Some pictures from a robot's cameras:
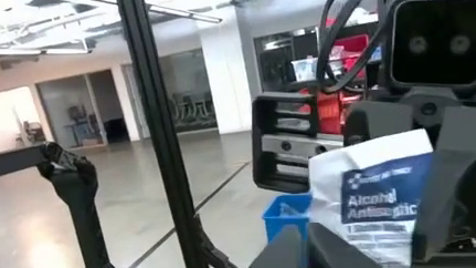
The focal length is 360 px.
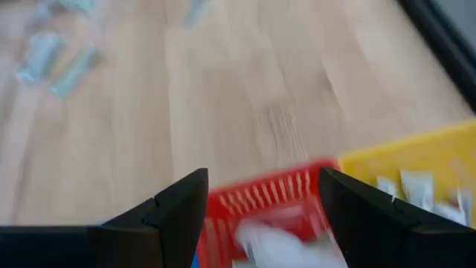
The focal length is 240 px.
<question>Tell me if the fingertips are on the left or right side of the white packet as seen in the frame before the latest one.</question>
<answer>left</answer>
